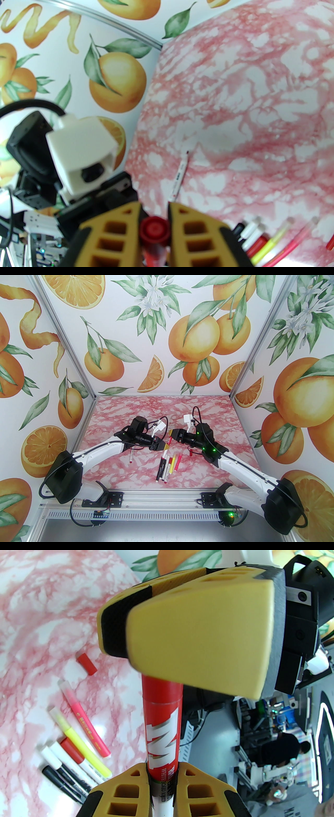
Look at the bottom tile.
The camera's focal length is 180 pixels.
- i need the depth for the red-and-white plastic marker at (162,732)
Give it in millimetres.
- About 64 mm.
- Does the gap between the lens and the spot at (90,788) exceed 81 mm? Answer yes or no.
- Yes.
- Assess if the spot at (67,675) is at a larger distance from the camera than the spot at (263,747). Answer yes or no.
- No.
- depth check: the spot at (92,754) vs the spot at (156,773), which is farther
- The spot at (92,754).
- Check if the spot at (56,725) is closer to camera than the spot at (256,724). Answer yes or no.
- Yes.
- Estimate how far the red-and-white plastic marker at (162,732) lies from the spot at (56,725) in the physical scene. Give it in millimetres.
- About 206 mm.
